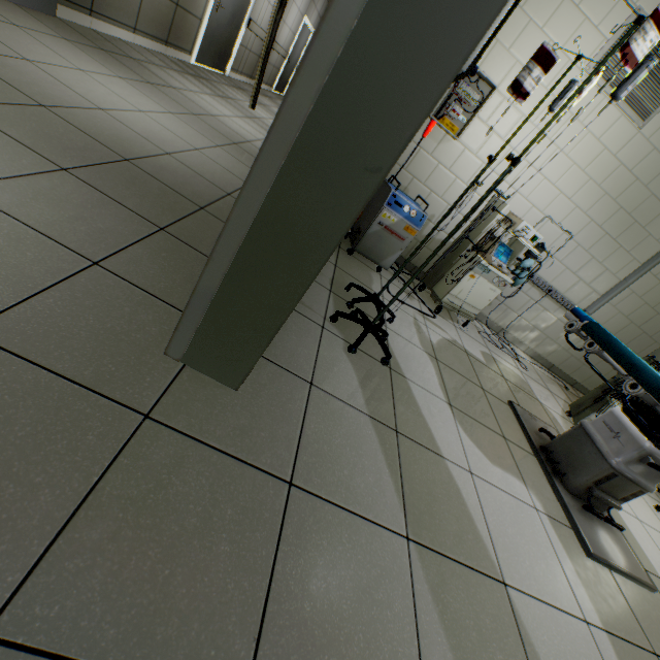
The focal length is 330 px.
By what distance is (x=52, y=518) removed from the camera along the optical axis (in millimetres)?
713

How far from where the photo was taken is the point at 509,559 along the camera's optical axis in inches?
56.9

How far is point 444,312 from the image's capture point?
3.70m

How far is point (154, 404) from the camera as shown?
1.02 meters

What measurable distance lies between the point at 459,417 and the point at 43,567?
2029 millimetres

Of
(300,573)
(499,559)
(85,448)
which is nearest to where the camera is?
(85,448)

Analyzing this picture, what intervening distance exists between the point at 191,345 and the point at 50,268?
57 cm

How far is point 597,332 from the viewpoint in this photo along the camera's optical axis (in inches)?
91.2

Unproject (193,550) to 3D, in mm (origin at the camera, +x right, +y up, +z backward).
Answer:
(-338, -544, -816)

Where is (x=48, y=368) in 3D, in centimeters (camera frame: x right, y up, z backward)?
(-79, -11, -92)

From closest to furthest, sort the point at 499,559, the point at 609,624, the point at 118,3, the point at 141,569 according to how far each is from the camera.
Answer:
1. the point at 141,569
2. the point at 499,559
3. the point at 609,624
4. the point at 118,3

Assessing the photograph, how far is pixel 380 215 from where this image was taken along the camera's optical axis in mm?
2881

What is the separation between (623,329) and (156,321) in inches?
212

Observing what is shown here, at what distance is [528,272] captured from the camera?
3662mm

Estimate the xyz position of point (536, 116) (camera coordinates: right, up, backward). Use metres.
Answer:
(1.99, 2.06, -3.18)

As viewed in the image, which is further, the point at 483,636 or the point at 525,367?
the point at 525,367

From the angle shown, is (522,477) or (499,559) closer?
(499,559)

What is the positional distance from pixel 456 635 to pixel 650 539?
99.4 inches

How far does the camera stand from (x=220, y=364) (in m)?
1.18

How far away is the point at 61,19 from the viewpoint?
3.31 metres

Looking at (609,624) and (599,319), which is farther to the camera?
(599,319)

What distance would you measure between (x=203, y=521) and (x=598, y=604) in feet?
6.34

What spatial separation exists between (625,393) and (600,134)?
273cm
